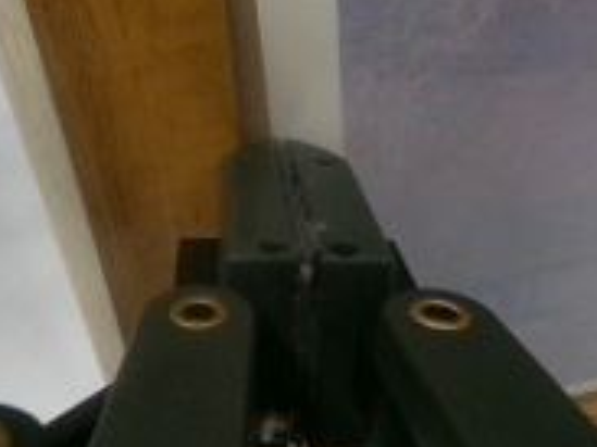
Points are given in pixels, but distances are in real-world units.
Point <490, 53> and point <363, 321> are 50 millimetres apart.
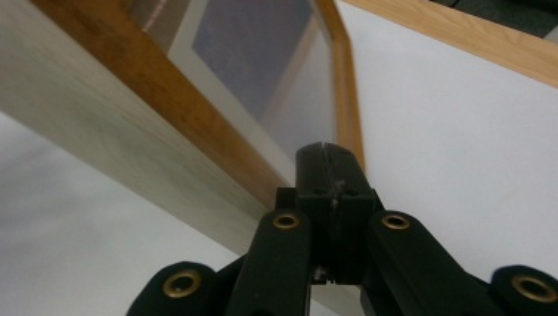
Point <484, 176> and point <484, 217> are 33 millimetres apart.
